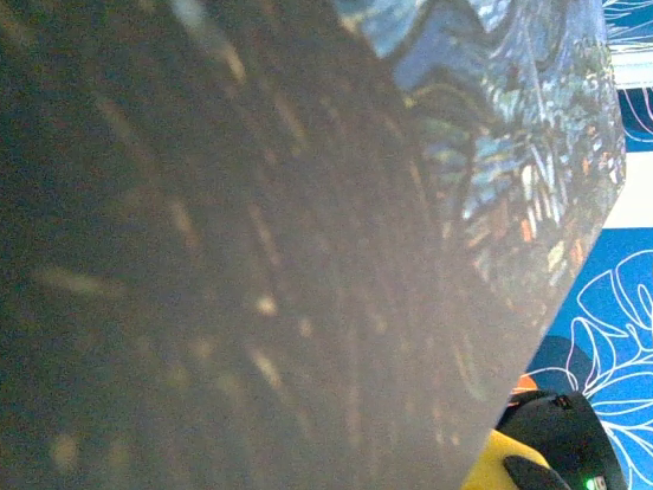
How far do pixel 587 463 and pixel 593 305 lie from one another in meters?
0.496

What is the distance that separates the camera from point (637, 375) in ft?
2.066

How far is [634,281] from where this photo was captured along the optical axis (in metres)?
0.649

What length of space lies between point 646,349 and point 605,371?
0.204 feet

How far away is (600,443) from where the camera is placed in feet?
0.737

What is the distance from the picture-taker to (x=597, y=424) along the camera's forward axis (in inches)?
9.07

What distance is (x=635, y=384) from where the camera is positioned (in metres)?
0.628

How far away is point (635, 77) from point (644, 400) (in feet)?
1.499

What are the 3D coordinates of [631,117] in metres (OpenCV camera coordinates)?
(0.448, -0.187, 0.681)

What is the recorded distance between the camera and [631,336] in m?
0.639

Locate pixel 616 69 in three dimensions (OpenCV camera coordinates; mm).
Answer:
(424, -257, 673)

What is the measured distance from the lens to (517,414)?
0.802 ft

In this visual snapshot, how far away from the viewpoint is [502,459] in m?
0.064

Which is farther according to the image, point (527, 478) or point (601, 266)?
point (601, 266)

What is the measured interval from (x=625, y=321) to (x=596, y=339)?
4.6 centimetres

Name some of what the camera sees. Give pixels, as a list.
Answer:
- tin [295, 249]
